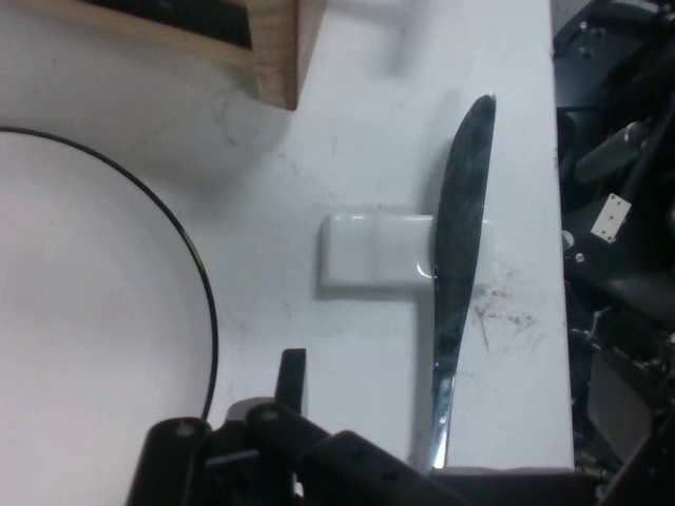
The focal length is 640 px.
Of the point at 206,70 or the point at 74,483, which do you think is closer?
the point at 74,483

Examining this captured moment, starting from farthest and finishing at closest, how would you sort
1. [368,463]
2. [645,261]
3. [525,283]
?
[645,261] → [525,283] → [368,463]

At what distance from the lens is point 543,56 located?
300 millimetres

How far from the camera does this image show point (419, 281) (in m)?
0.265

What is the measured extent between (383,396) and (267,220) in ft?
0.299

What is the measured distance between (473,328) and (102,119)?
0.186 meters

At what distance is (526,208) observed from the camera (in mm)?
288

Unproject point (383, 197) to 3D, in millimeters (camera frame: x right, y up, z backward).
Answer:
(20, 25, -285)

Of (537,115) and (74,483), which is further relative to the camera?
(537,115)

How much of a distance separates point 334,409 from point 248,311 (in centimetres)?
5.5

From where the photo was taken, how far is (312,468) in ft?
0.360

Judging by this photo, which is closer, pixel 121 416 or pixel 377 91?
pixel 121 416

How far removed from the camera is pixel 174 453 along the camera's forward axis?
0.366 feet

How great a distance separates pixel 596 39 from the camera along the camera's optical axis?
0.728 m

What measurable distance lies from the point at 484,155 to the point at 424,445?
0.405 feet

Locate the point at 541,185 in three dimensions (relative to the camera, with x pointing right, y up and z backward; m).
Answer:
(0.092, 0.031, -0.290)

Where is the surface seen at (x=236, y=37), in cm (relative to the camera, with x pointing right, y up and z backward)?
(-3.6, 7.6, -22.7)

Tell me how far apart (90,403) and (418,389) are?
0.135 m

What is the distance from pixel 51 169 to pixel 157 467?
19.3 cm

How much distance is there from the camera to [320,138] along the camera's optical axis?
0.288m

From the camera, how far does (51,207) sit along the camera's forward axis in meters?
0.269

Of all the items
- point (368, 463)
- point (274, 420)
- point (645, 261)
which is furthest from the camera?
point (645, 261)

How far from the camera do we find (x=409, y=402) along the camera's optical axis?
271 millimetres
